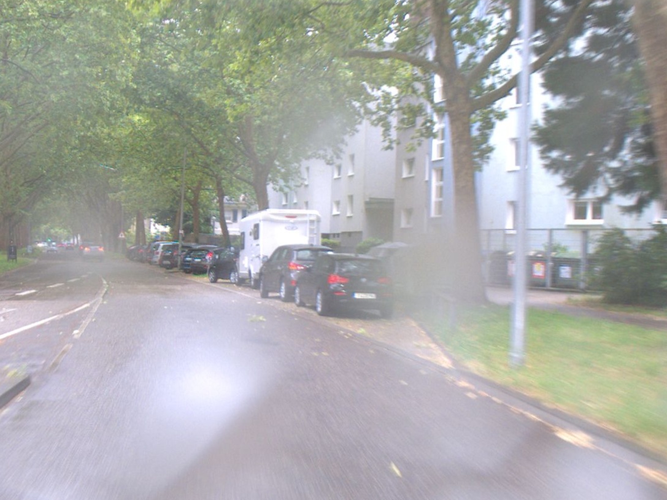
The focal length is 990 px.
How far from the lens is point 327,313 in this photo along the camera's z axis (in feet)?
75.5

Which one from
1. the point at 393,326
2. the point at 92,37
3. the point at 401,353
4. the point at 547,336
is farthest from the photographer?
the point at 92,37

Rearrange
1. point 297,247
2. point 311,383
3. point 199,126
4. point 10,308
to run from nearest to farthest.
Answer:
point 311,383, point 10,308, point 297,247, point 199,126

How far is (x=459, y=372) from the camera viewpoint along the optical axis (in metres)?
12.3

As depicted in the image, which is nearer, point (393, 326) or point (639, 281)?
point (393, 326)

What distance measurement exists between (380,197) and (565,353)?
5504 centimetres

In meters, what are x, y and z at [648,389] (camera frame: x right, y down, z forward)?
(3.01, 1.28, 9.72)

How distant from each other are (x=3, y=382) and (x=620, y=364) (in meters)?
6.99

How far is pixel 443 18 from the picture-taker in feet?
71.1

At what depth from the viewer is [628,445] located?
25.5 feet

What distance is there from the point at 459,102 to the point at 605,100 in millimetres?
9088

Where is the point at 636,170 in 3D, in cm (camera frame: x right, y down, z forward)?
(910, -228, 3044)

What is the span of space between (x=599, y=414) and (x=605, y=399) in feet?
1.63

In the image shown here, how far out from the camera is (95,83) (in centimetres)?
4080

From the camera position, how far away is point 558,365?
11413 millimetres

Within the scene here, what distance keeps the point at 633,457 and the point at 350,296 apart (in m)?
15.3

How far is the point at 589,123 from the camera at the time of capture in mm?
27361

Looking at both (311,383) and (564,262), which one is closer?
(311,383)

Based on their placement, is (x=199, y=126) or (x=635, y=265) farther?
(x=199, y=126)

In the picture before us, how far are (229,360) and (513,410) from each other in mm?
4521

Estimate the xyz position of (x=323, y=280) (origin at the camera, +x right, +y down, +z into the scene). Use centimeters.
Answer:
(-25, 66, 2295)

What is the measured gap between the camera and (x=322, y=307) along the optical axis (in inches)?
932

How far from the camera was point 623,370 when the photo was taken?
448 inches
